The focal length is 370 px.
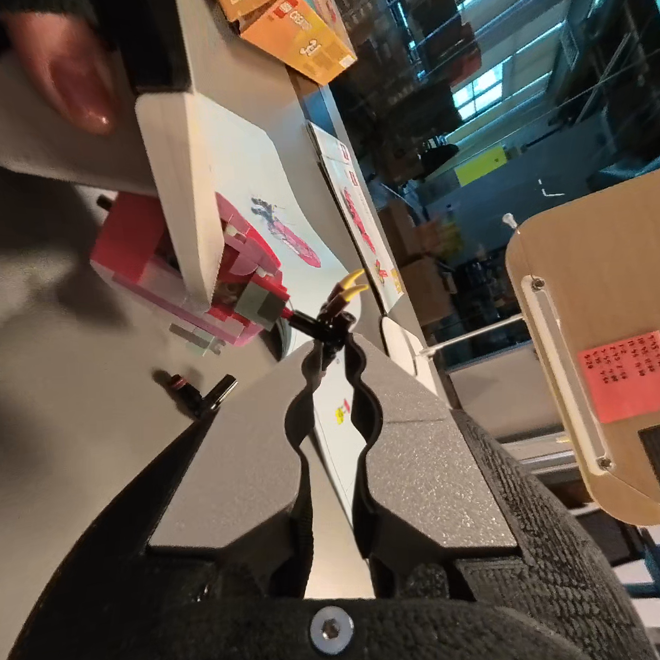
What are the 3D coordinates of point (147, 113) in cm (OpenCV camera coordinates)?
(-4.6, -5.3, 10.3)

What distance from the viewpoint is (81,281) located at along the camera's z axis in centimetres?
14.8

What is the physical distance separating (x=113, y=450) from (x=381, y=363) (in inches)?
3.96

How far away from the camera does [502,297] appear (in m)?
4.48

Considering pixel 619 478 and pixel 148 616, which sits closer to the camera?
pixel 148 616

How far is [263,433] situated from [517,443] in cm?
434.2

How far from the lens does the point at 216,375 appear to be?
0.19 meters

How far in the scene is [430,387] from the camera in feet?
1.69

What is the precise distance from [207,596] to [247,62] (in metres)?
0.43

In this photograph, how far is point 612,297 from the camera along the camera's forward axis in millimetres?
386

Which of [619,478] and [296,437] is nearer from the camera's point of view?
[296,437]

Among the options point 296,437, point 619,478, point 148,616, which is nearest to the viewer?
point 148,616

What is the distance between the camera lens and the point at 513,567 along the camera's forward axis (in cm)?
5.6

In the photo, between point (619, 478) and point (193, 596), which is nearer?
point (193, 596)

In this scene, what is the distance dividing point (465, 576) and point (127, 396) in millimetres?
134

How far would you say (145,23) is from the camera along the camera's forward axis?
0.314ft

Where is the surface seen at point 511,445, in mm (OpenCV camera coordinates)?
(1927, 1249, 3779)

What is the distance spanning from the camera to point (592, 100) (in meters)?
4.83

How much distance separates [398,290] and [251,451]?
19.78 inches

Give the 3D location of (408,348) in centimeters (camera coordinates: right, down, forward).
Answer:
(10.6, 2.9, 49.7)

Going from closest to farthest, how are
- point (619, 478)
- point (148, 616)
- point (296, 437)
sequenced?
point (148, 616) < point (296, 437) < point (619, 478)

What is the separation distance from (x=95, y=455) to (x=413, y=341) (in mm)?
454

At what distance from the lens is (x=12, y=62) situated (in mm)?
103
